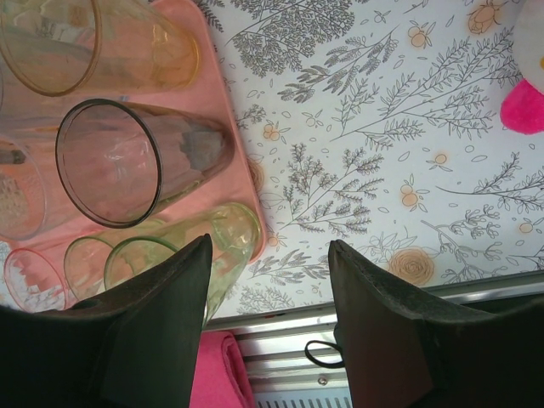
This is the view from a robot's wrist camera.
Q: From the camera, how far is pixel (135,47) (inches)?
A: Roughly 8.8 inches.
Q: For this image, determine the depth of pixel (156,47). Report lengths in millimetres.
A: Roughly 248 millimetres.
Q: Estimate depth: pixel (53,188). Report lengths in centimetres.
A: Roughly 23.5 centimetres.
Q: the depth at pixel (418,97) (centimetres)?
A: Roughly 27.5 centimetres.
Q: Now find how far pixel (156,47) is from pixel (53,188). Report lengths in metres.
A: Roughly 0.127 metres.
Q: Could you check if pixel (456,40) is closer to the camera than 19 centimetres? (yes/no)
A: No.
